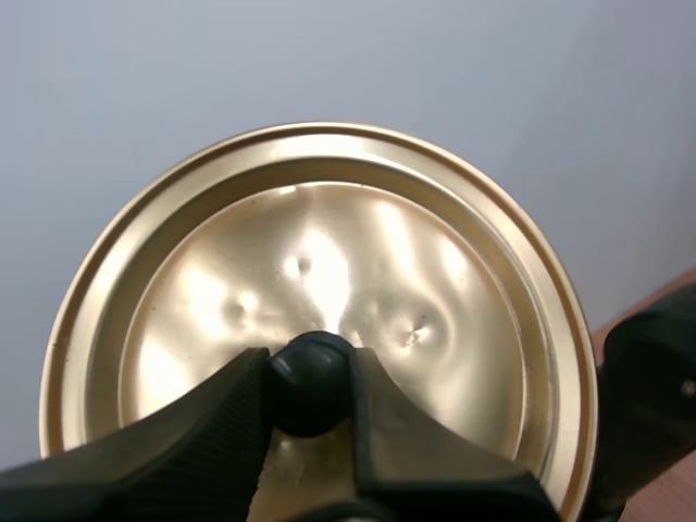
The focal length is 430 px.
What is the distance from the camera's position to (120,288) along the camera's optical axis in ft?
0.467

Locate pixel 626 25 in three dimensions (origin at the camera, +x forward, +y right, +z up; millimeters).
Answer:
(448, 290, 251)

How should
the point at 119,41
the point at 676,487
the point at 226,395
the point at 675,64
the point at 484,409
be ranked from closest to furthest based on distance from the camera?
1. the point at 226,395
2. the point at 484,409
3. the point at 119,41
4. the point at 676,487
5. the point at 675,64

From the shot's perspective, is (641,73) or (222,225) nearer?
(222,225)

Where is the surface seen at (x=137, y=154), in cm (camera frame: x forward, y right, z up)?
(33.6, -17.5, 8.4)

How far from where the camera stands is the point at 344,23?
352 millimetres

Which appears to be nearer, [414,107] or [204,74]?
[204,74]

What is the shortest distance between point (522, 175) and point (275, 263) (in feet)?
1.317

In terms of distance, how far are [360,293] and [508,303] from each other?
0.050 m

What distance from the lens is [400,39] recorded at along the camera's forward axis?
37.3 cm

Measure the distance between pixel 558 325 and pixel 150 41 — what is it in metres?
0.333

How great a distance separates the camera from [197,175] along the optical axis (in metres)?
0.150

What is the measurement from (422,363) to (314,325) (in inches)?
1.51

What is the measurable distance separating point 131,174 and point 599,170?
0.512m

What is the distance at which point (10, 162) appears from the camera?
1.015ft

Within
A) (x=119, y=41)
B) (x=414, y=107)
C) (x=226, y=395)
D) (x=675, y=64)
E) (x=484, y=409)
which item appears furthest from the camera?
(x=675, y=64)

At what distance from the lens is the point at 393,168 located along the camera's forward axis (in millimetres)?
146

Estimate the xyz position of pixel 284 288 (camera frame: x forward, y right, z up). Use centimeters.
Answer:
(14.9, -2.5, -1.0)

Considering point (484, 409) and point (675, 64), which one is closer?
point (484, 409)

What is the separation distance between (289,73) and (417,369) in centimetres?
29.5

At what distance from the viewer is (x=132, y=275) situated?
0.145 m

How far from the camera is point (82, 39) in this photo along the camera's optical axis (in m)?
0.295

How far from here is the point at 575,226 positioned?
1.759ft
